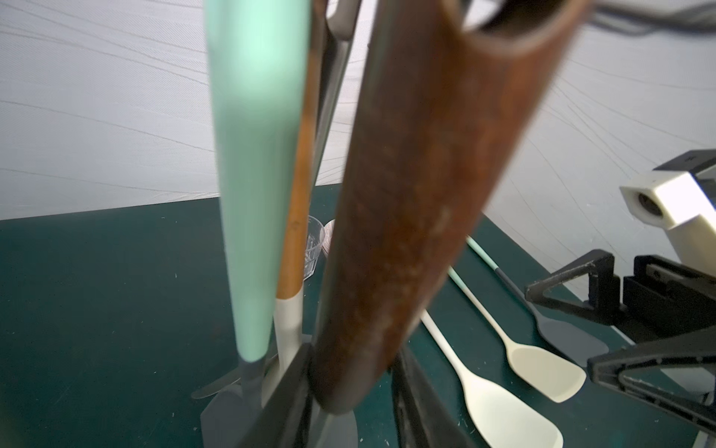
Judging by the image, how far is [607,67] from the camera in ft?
1.661

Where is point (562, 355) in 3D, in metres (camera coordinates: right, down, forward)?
(0.359, 0.224, 0.431)

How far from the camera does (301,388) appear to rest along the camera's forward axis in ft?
0.237

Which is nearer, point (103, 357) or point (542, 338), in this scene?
point (103, 357)

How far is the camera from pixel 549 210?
63.6 cm

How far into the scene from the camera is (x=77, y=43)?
1.038 feet

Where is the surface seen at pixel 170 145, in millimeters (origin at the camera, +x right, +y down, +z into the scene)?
(-333, -121, 457)

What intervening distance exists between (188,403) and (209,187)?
381 mm

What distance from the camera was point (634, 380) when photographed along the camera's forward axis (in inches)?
6.46

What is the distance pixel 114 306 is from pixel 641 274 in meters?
0.615

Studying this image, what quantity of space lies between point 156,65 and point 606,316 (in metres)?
0.620

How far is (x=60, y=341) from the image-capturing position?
317 millimetres

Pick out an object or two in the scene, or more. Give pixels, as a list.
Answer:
- brown-handled spatula (405, 213)

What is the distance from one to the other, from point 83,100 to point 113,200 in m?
0.177

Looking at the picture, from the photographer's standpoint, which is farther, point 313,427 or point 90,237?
point 90,237

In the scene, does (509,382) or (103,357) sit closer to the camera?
(103,357)

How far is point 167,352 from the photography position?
0.332 m

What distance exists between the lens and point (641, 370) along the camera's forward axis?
0.160 metres
